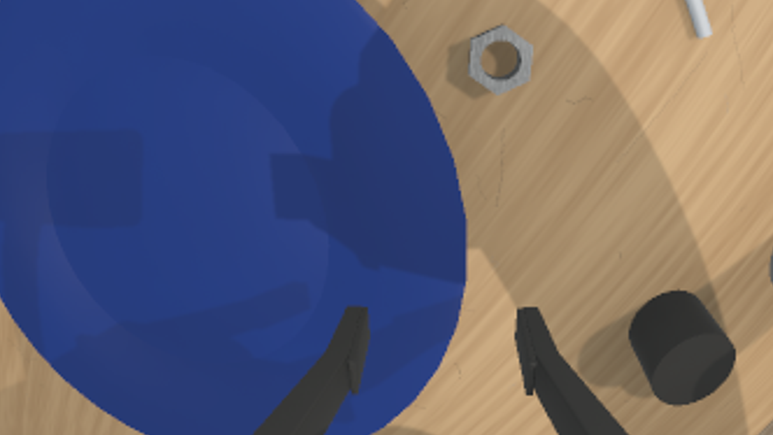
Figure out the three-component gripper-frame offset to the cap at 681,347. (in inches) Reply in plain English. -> In the end effector's own frame, reaching the cap at 681,347 takes a move of 3.3 inches right, 0.8 inches down and 0.3 inches forward.
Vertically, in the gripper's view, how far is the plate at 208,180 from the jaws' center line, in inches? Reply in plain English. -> In the end effector frame, the vertical misalignment between the approach axis and the plate is 1.2 inches up.
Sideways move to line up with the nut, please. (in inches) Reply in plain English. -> I need to move sideways to line up with the nut, and the move is 1.0 inches right.
